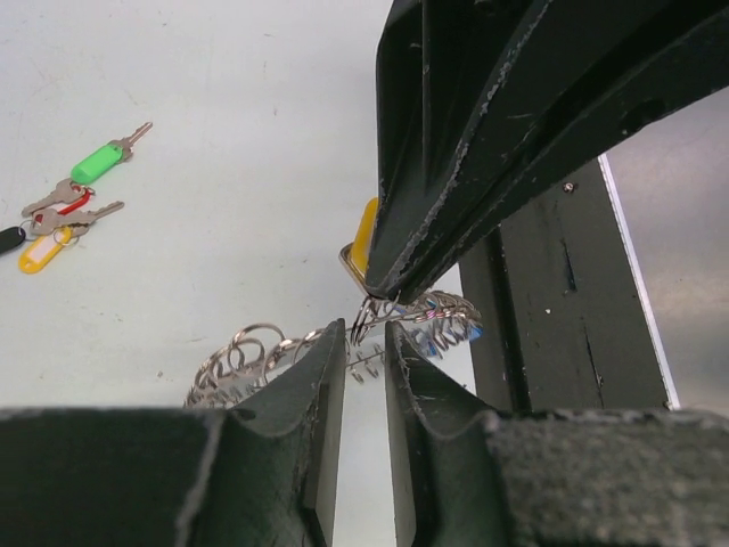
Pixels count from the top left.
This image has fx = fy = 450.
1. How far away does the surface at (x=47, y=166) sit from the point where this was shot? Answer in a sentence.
Looking through the camera, the surface at (x=47, y=166) is about 399 mm away.
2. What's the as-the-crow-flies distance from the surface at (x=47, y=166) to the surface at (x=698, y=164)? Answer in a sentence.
The distance separating the surface at (x=47, y=166) and the surface at (x=698, y=164) is roughly 635 mm.
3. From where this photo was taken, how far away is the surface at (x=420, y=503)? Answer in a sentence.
In camera coordinates, the surface at (x=420, y=503) has a depth of 62 mm.
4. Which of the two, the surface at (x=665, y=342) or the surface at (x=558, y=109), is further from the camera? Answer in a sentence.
Of the surface at (x=665, y=342) and the surface at (x=558, y=109), the one farther from the camera is the surface at (x=665, y=342).
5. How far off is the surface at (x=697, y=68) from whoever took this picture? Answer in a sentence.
The camera is separated from the surface at (x=697, y=68) by 87 mm.
